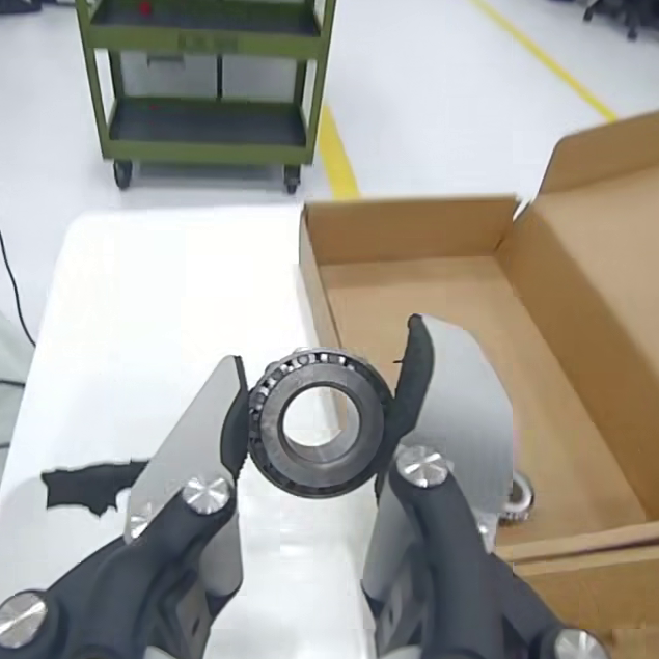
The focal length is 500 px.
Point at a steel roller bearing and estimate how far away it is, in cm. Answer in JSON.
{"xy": [334, 469], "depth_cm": 12.1}
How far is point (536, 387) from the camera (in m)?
0.398
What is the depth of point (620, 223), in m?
0.415
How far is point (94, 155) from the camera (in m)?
1.551
